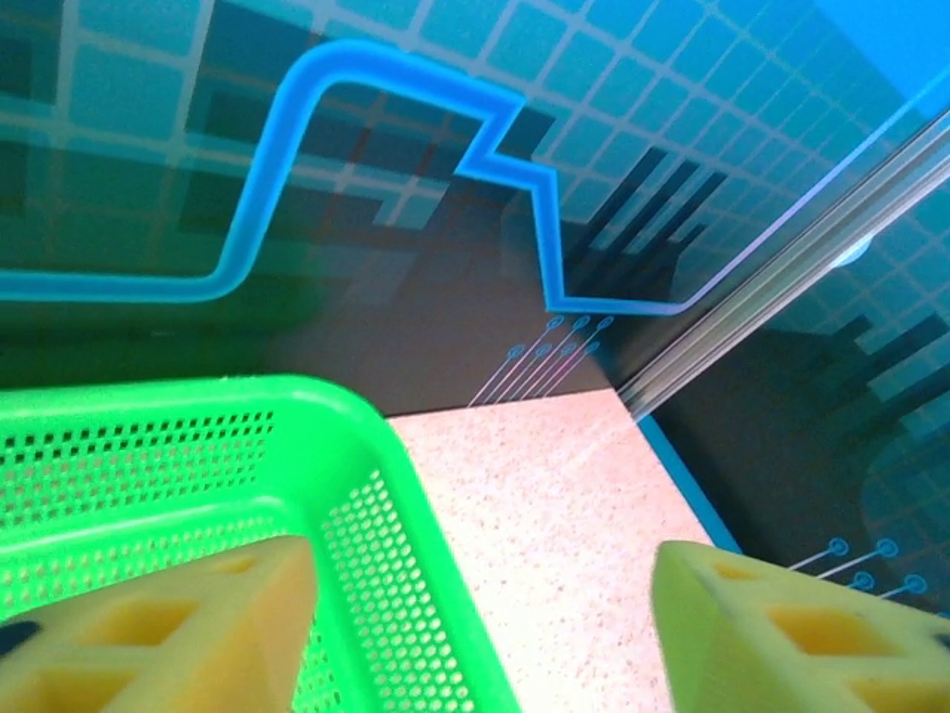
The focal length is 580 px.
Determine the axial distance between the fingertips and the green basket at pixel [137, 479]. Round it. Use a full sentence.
The approach depth from the fingertips to the green basket at pixel [137, 479] is about 7 in.
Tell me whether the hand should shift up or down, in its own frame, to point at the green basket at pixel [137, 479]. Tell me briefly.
Go down.
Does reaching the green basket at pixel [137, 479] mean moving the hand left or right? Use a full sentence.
In this image, the green basket at pixel [137, 479] sits on the gripper's left.
